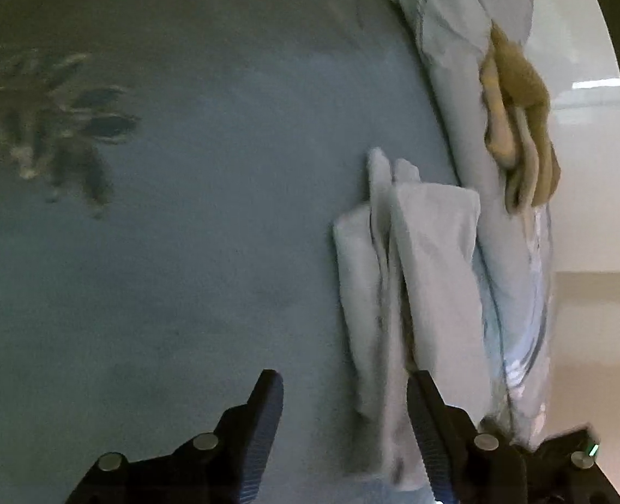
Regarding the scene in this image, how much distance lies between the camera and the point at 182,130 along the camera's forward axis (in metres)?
0.172

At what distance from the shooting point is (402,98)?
355mm

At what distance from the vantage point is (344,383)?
0.845ft

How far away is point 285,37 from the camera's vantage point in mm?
231

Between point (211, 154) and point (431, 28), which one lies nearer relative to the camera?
point (211, 154)

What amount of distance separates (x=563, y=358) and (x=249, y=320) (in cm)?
185.4

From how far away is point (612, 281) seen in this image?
1.145 metres

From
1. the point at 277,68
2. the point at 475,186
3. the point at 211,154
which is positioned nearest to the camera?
the point at 211,154

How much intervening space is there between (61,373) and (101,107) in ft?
0.425

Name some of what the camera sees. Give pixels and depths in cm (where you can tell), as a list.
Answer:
- teal flowered bedspread [173, 261]: 16.6 cm
- tan garment [522, 124]: 38.9 cm
- rolled light-blue daisy duvet [456, 15]: 32.4 cm
- pale lilac garment [434, 261]

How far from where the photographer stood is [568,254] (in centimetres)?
132.4

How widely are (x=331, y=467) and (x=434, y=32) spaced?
0.487m

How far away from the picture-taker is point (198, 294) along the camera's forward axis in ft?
0.575

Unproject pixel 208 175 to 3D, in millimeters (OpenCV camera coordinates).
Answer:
(-59, -45, 184)

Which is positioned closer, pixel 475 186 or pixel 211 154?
pixel 211 154

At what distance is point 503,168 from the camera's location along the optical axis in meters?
0.436

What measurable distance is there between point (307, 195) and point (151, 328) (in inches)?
5.64

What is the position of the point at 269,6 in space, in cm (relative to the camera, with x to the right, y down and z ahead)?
(-3.8, -20.2, 21.9)
